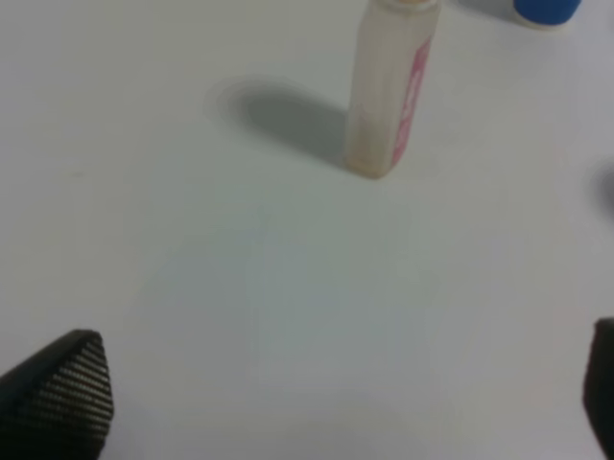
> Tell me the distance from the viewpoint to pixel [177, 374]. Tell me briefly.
Its depth is about 0.278 meters.
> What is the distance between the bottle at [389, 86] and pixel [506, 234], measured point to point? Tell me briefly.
Roughly 0.110 meters.
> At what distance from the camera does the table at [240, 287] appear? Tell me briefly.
0.311 meters, roughly.
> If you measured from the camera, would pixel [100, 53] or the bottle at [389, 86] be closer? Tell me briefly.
I'd say the bottle at [389, 86].
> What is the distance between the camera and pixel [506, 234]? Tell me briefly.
Depth: 0.340 meters.
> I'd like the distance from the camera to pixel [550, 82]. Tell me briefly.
I'd say 0.435 meters.
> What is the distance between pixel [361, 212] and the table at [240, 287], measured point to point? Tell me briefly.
The distance is about 0.088 meters.
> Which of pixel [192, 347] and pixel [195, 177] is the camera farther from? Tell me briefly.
Pixel [195, 177], I'd say.
